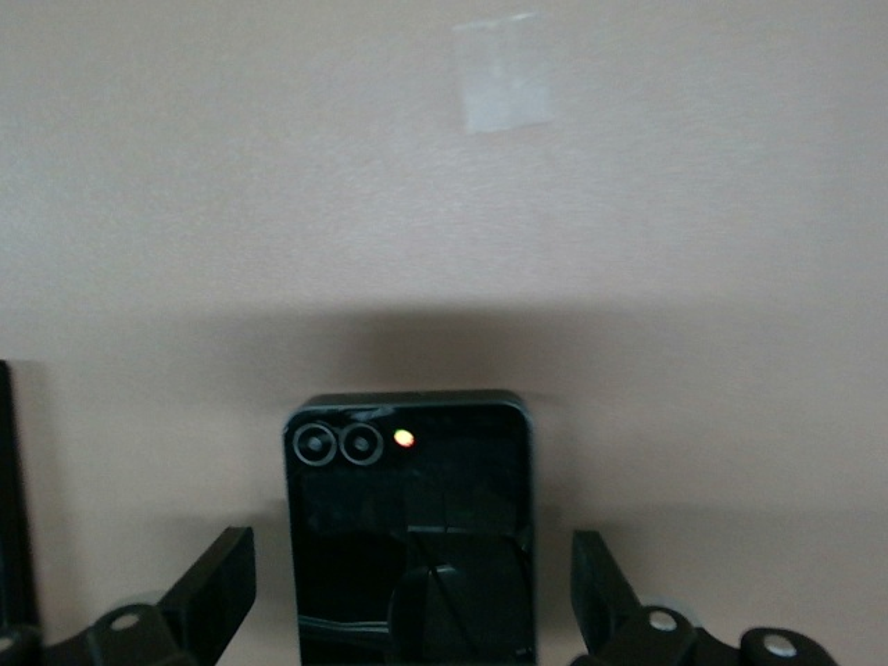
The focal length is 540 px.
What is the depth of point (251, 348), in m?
0.164
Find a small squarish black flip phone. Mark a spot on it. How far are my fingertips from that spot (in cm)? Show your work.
Where the fingertips would meet: pixel (414, 542), depth ≈ 16.4 cm
Small squarish black flip phone: pixel (411, 536), depth ≈ 14.6 cm
Forward = object depth - fingertip depth = 14.6 - 16.4 = -1.8 cm
Right of the fingertips ≈ 0.0 cm
Down from the fingertips ≈ -0.9 cm
Total distance = √(forward² + right² + down²) = √((-1.8)² + 0.0² + (-0.9)²) = 2.0 cm
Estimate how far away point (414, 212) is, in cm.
15.7
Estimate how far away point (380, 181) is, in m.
0.156
